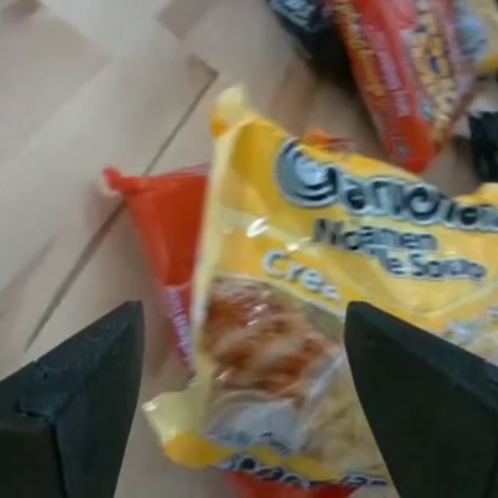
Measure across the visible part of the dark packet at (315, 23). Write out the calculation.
Real size ≈ 2.6 cm
Edges: (293, 37), (330, 14)
Size in the image = √((330 - 293)² + (37 - 14)²) = 44 px
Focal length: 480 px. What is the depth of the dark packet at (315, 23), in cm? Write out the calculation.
Depth = focal length × real size / size in the image = 480 × 2.6 / 44 = 28.4 cm
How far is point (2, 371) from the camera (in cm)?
14.5
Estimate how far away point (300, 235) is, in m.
0.15
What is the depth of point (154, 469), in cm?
15.8
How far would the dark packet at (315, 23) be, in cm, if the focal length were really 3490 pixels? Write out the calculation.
Depth = focal length × real size / size in the image = 3490 × 2.6 / 44 = 206.2 cm
